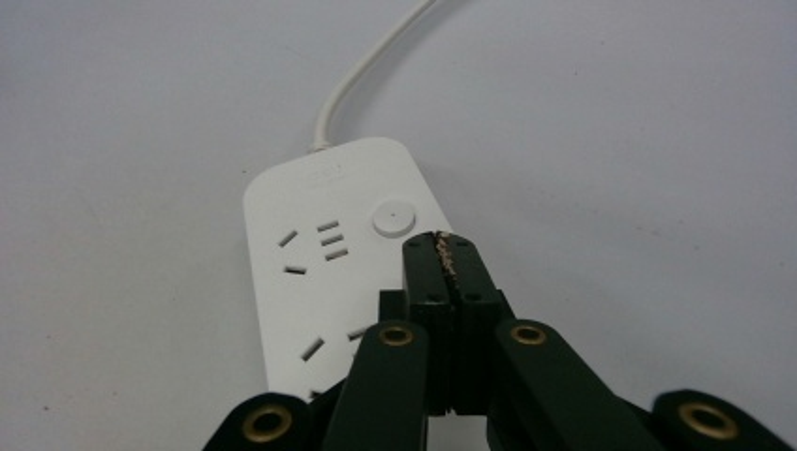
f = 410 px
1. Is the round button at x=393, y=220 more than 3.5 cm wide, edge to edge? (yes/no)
No.
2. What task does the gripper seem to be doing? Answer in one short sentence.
It seems to be reaching toward the power strip, perhaps to press its button.
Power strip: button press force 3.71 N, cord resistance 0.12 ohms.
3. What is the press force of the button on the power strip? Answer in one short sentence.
The button's press force is 3.71 N.
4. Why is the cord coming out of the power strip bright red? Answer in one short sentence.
The cord isn't red; it is white.
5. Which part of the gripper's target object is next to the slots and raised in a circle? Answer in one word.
Button
